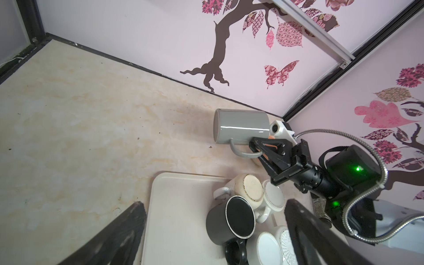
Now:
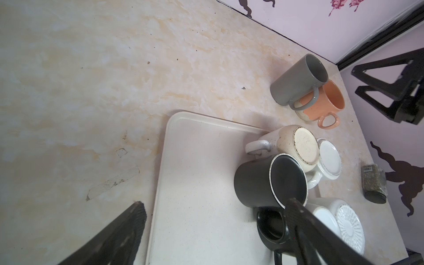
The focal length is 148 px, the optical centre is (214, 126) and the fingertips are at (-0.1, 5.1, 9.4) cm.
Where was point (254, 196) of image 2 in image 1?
[219, 232]
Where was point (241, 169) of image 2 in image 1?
[210, 212]
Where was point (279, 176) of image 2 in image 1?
[234, 213]
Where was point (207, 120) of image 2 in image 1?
[183, 176]
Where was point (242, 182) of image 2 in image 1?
[211, 222]
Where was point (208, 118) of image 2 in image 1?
[183, 175]
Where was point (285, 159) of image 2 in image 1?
[237, 199]
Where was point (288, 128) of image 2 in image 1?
[240, 176]
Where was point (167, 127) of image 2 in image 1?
[152, 186]
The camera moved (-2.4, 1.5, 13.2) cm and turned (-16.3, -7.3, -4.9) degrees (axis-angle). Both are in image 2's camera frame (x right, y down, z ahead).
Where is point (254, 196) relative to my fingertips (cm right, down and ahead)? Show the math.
Match in image 1: (219, 232)
Lens distortion: small
With the camera's turn undone = (219, 232) rotated by (16.3, 7.3, 4.9) degrees = (230, 179)
Shift in x = 230 − 254 = -24 px
Pixels from centre = 230 − 214 = 16 px
Depth = (focal length × move right − pixels from centre × move ahead) / shift = (148 × (-2.4) − 16 × 13.2) / (-24) = (-355.2 − 211.2) / (-24) = -566.4 / (-24) = 23.6 cm
Right of the camera ≈ 6.4 cm
Down from the camera ≈ 10.4 cm
Offset = (right, down, depth) − fingertips = (6.4, 10.4, 23.6) − (-0.1, 5.1, 9.4) = (6.5, 5.3, 14.2) cm
Between the fingers? no
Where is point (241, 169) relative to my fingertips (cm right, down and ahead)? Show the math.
Match in image 1: (210, 212)
Lens distortion: small
With the camera's turn undone = (210, 212) rotated by (16.3, 7.3, 4.9) degrees = (224, 163)
Shift in x = 224 − 241 = -17 px
Pixels from centre = 224 − 214 = 10 px
Depth = (focal length × move right − pixels from centre × move ahead) / shift = (148 × (-2.4) − 10 × 13.2) / (-17) = (-355.2 − 132) / (-17) = -487.2 / (-17) = 28.7 cm
Right of the camera ≈ 5.1 cm
Down from the camera ≈ 7.8 cm
Offset = (right, down, depth) − fingertips = (5.1, 7.8, 28.7) − (-0.1, 5.1, 9.4) = (5.2, 2.7, 19.3) cm
Between the fingers? no
